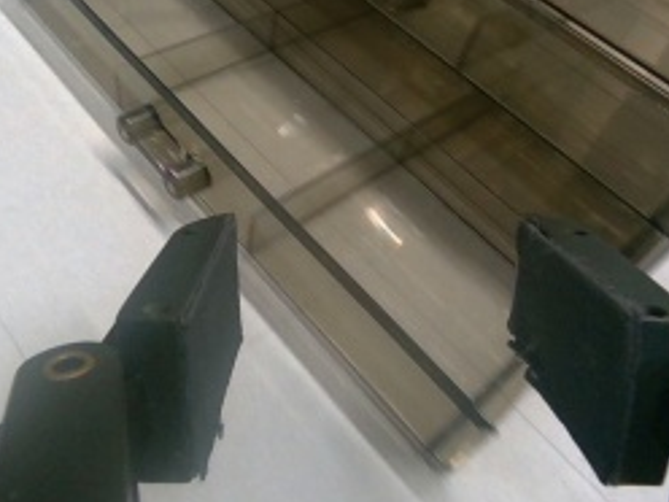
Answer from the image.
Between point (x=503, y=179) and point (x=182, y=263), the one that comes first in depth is point (x=182, y=263).
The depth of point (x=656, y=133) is 148 mm.
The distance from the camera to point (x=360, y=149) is 208 mm.
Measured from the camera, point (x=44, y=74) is 199 mm away.
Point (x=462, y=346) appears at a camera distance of 169 mm.
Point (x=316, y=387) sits 154 mm from the camera.
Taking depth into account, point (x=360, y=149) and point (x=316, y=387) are 91 mm apart.
